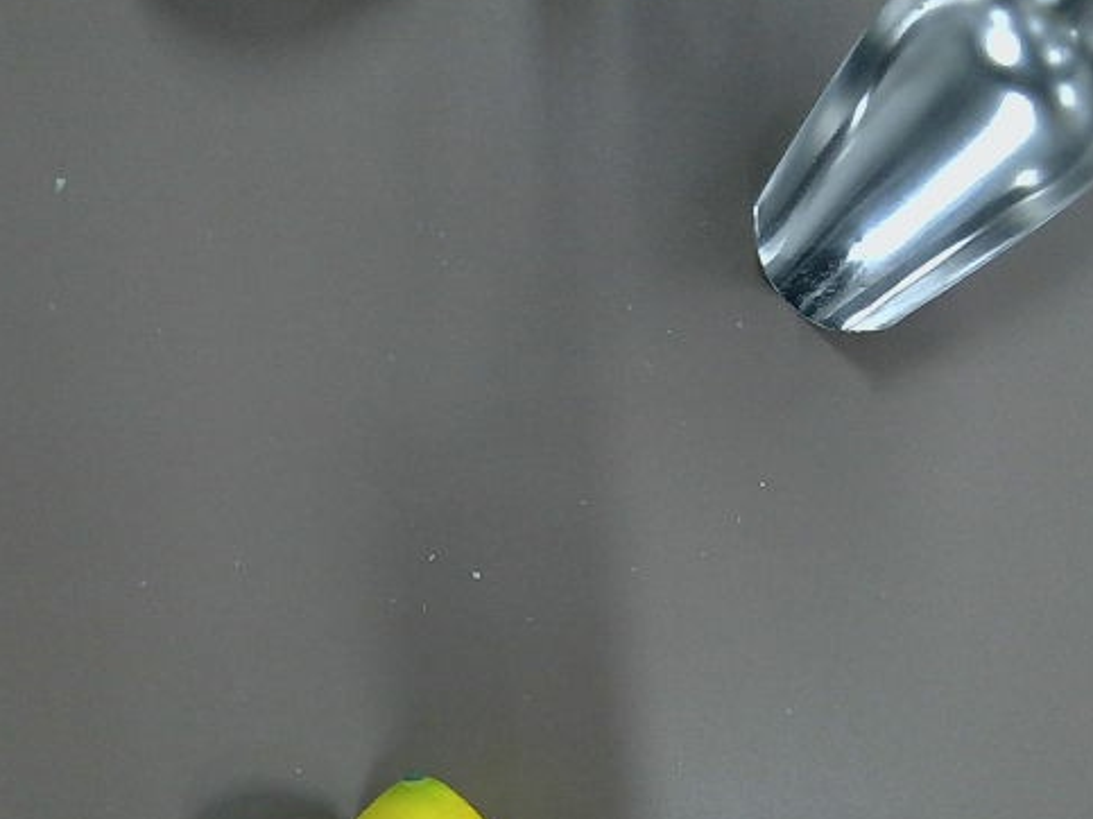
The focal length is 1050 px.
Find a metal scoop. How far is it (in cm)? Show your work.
Position in the image: (990, 93)
Endpoints: (880, 14), (1069, 202)
Size in the image = √((1069 − 880)² + (202 − 14)²) = 267 px
True size ≈ 9.5 cm
Depth = focal length × true size ÷ size in the image = 1050 × 9.5 ÷ 267 = 37.4 cm
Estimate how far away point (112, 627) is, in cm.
43.8
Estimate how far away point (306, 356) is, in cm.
43.3
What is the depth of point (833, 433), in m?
0.41
